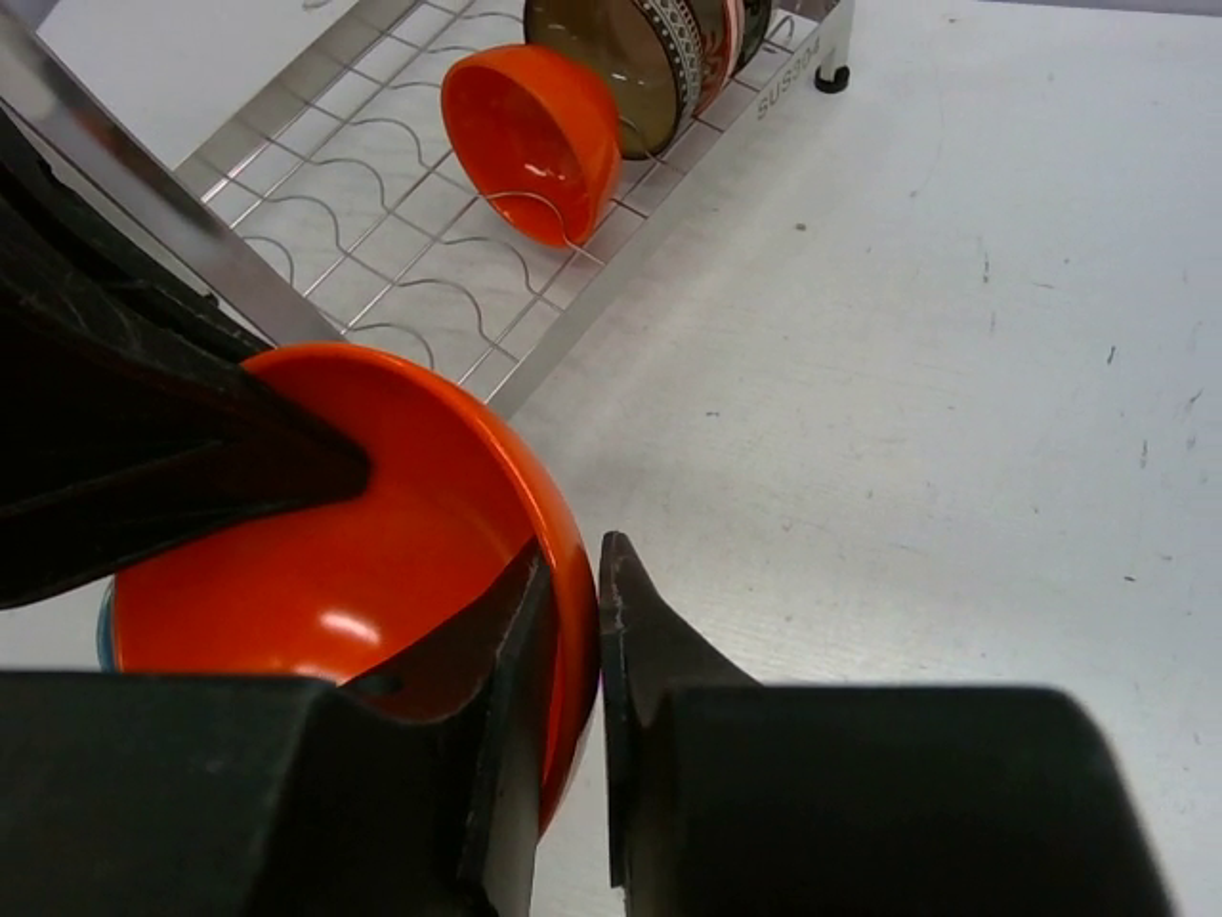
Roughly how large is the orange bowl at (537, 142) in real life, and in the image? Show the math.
Actual size ~ 10.4 cm
Edge pixels: (530, 46), (530, 237)
Apparent size = 237 - 46 = 191 px
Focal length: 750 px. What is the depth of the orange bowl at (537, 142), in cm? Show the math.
Distance from the camera = focal length * actual size / apparent size = 750 * 10.4 / 191 = 40.8 cm
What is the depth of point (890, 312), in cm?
43.7
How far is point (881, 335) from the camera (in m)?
0.43
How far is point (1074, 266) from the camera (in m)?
0.43
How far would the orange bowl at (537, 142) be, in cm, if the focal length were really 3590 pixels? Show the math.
Distance from the camera = focal length * actual size / apparent size = 3590 * 10.4 / 191 = 195.5 cm
